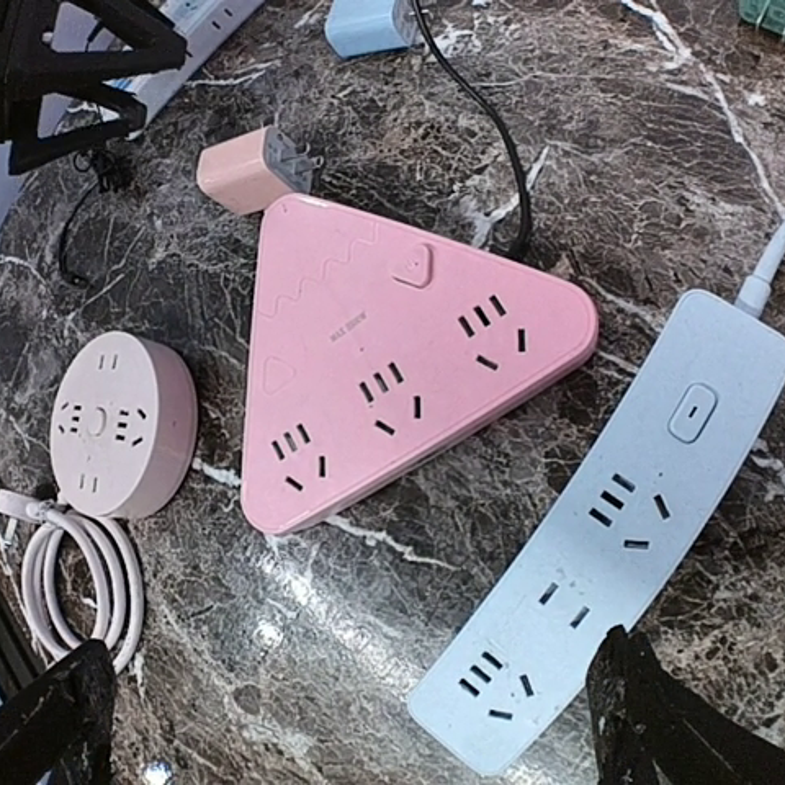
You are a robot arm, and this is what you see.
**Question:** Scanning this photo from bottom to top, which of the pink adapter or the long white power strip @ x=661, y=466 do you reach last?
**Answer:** the pink adapter

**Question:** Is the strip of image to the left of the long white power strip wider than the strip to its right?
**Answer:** yes

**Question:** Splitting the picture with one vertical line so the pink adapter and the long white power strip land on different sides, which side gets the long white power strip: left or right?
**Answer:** right

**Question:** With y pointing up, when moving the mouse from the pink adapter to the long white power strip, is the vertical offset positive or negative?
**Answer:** negative

